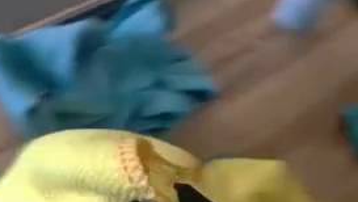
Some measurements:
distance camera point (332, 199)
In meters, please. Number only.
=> 0.499
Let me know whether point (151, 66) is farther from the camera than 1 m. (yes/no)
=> No.
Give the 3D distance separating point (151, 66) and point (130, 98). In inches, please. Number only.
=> 1.8
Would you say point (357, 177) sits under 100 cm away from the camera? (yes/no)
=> Yes.
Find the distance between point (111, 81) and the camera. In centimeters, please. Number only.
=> 40.6
